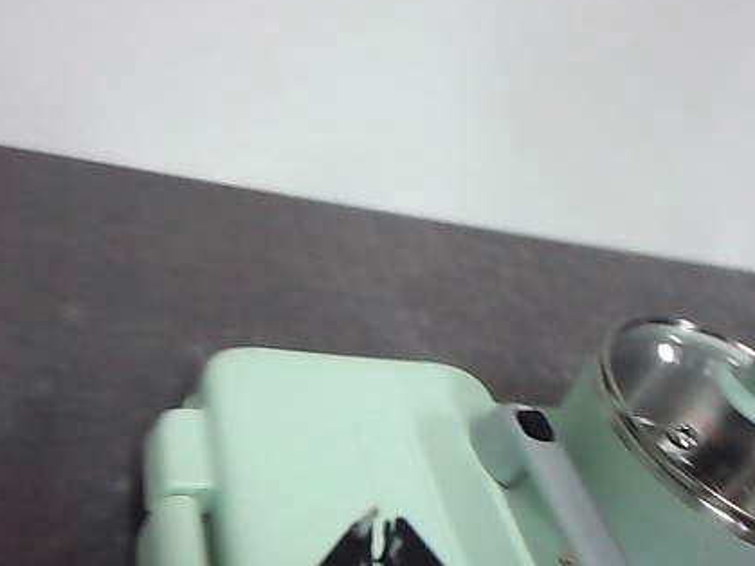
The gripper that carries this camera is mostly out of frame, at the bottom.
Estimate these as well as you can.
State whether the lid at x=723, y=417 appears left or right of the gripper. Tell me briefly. Right, I think.
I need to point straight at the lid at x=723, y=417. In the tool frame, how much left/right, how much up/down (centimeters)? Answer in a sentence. It's 16.9 centimeters right and 10.2 centimeters down in the gripper's frame.
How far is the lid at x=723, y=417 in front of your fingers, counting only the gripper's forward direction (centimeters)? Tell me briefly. 26.4 centimeters or so.
